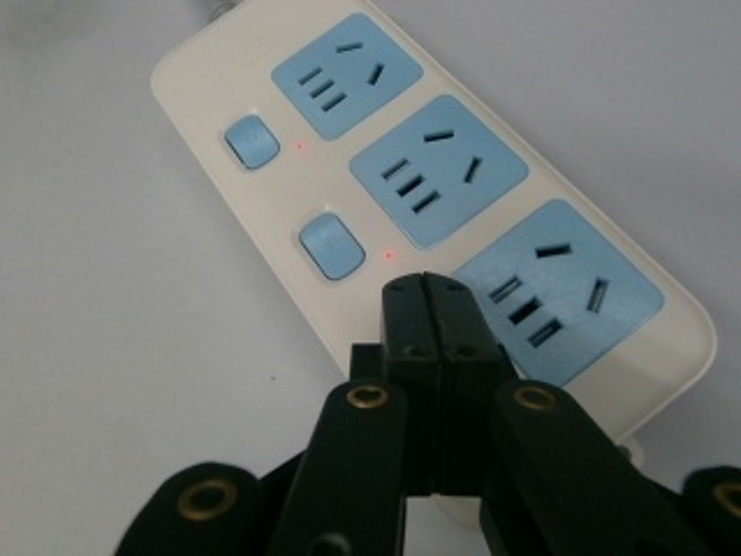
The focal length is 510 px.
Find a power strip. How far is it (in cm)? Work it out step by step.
Pixel: (383, 184)
Edge pixels: (322, 337), (511, 130)
Size in pixels = √((511 − 322)² + (337 − 130)²) = 280 px
Real size ≈ 7.1 cm
Distance = focal length × real size / size in pixels = 510 × 7.1 / 280 = 12.9 cm
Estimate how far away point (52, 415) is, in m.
0.15
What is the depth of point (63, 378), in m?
0.16
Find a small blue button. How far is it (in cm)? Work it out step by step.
Pixel: (327, 239)
Edge pixels: (313, 260), (348, 234)
Size in pixels = √((348 − 313)² + (260 − 234)²) = 44 px
Real size ≈ 1.1 cm
Distance = focal length × real size / size in pixels = 510 × 1.1 / 44 = 12.8 cm
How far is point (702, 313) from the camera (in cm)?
10.6
